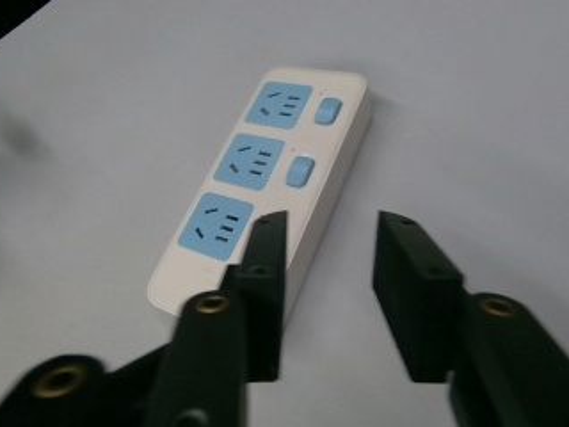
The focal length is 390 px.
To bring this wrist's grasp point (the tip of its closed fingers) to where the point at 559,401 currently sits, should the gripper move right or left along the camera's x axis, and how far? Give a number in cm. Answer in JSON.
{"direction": "right", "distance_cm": 2.4}

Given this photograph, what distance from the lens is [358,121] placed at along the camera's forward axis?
0.734 ft

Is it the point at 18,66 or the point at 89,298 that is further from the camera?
the point at 18,66

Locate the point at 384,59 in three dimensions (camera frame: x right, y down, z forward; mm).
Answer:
(69, -106, 263)

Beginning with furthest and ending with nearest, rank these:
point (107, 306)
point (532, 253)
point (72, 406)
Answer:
point (107, 306) → point (532, 253) → point (72, 406)

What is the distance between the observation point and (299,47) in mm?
296

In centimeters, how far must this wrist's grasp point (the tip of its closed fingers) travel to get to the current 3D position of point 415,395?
10.3

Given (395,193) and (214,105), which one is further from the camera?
(214,105)

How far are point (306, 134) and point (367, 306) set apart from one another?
0.325ft

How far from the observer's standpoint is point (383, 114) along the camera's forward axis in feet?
0.80

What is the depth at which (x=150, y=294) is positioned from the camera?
0.655ft

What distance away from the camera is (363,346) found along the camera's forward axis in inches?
7.24

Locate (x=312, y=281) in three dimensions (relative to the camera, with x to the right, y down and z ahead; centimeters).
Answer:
(1.5, 3.7, 20.7)

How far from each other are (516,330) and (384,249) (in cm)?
3.9

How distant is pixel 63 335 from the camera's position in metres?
0.24

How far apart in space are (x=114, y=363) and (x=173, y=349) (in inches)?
7.51

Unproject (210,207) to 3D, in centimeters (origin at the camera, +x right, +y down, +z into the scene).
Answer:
(-4.0, -0.3, 21.3)

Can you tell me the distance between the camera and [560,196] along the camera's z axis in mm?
185

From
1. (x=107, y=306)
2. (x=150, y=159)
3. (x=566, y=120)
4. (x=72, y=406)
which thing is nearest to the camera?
(x=72, y=406)

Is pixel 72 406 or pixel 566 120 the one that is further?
pixel 566 120

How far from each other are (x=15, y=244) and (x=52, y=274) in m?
0.05

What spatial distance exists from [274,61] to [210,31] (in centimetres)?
8.5

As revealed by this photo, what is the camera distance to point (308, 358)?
0.19 meters

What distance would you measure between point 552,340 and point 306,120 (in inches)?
7.11

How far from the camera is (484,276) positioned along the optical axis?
0.589ft

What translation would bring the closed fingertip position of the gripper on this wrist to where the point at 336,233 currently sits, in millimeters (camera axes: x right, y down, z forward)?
(18, 5, 104)

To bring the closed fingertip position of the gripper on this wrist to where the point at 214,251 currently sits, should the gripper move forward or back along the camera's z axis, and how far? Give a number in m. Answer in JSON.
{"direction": "forward", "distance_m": 0.087}
